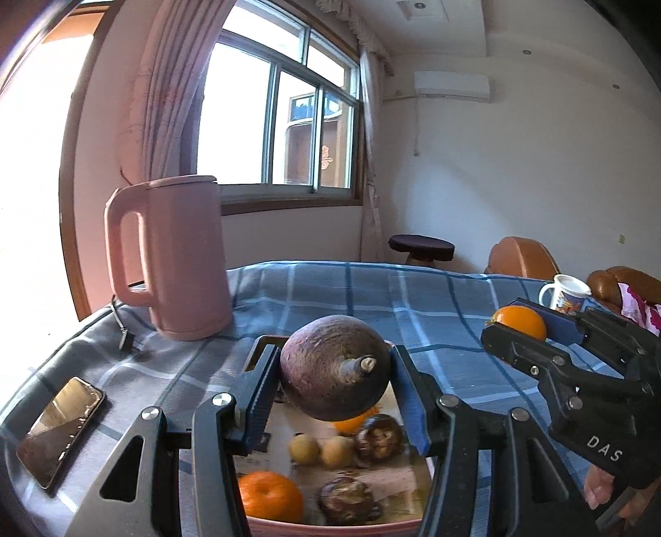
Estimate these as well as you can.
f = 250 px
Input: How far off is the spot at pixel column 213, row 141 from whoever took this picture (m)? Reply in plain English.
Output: Seen from the camera, the spot at pixel column 213, row 141 lies at a depth of 1.05 meters.
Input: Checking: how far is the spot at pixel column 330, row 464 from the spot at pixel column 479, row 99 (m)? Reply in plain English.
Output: The direct distance between the spot at pixel column 330, row 464 and the spot at pixel column 479, row 99 works out to 2.97 meters.
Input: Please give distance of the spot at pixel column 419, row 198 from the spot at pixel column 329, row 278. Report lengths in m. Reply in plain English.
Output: Measured in 3D, the distance from the spot at pixel column 419, row 198 to the spot at pixel column 329, row 278 is 2.37 meters.
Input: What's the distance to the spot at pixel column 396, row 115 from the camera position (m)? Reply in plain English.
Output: The camera is separated from the spot at pixel column 396, row 115 by 2.27 meters.
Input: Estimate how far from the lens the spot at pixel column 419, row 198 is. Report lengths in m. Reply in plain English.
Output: From the viewpoint of this photo, the spot at pixel column 419, row 198 is 2.46 meters away.
